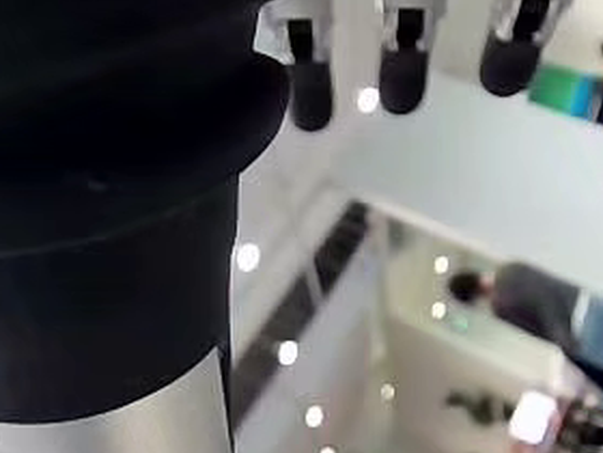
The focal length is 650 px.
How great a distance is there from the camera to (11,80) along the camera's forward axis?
59mm

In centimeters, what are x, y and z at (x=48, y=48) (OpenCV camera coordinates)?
(-2.1, -1.5, 5.8)

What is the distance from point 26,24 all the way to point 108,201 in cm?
2.1

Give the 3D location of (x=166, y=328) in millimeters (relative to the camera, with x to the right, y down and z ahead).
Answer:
(-19, 14, 97)

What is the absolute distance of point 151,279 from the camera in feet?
0.297

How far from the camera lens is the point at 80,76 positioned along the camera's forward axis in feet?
0.205

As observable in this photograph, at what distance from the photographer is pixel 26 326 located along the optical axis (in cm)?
8.7

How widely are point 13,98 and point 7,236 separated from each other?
16mm

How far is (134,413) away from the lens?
151 mm

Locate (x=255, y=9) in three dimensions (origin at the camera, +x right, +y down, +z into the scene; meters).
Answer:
(-0.005, -0.025, 0.074)

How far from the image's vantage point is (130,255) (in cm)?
8.7

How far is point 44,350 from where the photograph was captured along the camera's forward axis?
0.300 ft

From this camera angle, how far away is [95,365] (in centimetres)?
9.6

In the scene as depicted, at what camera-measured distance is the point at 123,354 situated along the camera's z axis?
95 mm
